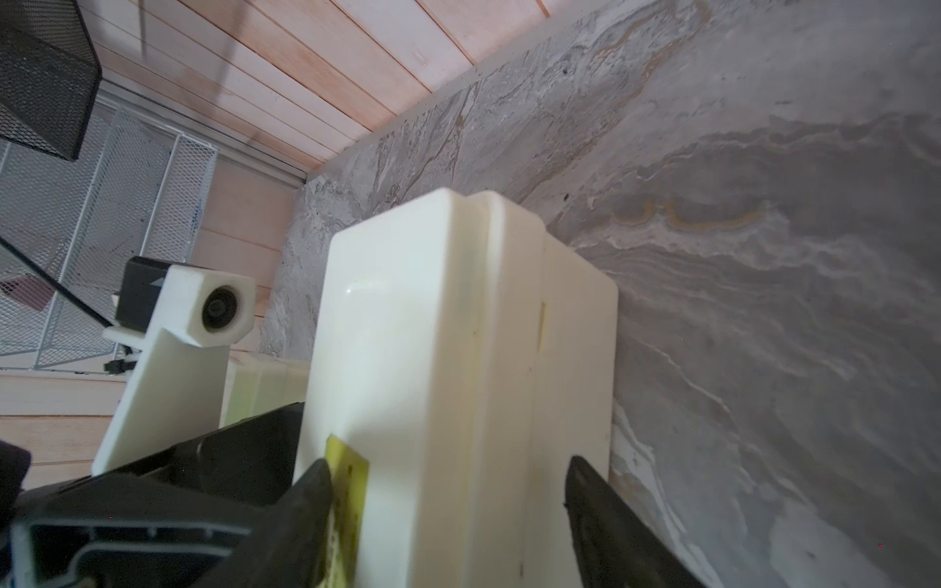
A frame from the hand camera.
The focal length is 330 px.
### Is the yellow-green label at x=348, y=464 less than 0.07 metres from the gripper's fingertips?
Yes.

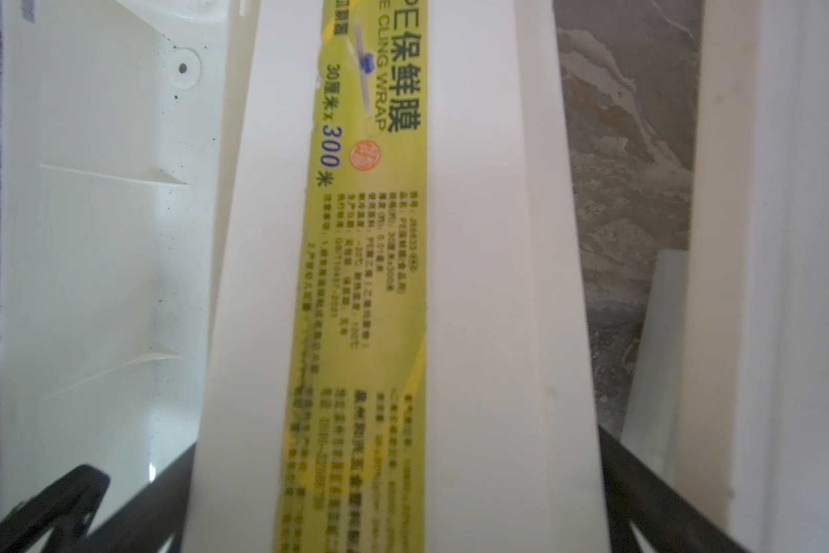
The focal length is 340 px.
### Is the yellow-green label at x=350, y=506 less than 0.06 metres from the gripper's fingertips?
Yes.

